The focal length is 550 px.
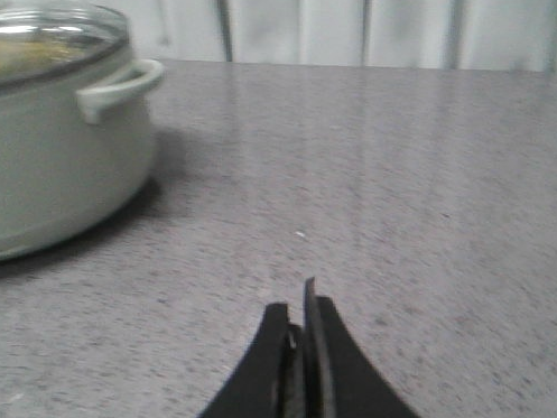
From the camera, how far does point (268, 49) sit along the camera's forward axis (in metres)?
0.781

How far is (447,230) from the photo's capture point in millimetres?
425

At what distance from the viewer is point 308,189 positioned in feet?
1.595

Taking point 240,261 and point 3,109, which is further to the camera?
point 240,261

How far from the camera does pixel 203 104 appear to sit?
0.669 meters

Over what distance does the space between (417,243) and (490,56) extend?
0.411 metres

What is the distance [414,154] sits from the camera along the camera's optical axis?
0.533 metres

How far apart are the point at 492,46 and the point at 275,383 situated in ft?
2.358

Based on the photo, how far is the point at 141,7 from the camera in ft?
2.571

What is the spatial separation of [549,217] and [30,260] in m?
0.398

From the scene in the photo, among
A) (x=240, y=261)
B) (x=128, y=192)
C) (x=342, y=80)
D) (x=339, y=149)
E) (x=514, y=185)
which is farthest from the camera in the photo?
(x=342, y=80)

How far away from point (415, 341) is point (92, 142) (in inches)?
10.10

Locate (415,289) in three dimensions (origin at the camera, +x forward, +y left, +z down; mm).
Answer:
(369, -91, 54)

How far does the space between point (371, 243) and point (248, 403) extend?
0.345 m

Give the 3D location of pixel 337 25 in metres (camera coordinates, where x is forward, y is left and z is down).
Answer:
(0.733, -0.080, -0.246)

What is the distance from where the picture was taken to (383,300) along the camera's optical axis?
36.2cm

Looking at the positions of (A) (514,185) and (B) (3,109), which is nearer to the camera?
(B) (3,109)

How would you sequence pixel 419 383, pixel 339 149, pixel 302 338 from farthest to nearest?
pixel 339 149
pixel 419 383
pixel 302 338

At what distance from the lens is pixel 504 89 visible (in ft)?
2.162

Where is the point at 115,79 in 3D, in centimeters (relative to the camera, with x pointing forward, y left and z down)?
(40.2, 11.8, -9.4)

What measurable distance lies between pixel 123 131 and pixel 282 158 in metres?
0.172

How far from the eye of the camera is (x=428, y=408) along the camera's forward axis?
29.3 cm

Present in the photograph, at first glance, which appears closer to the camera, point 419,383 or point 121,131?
point 419,383
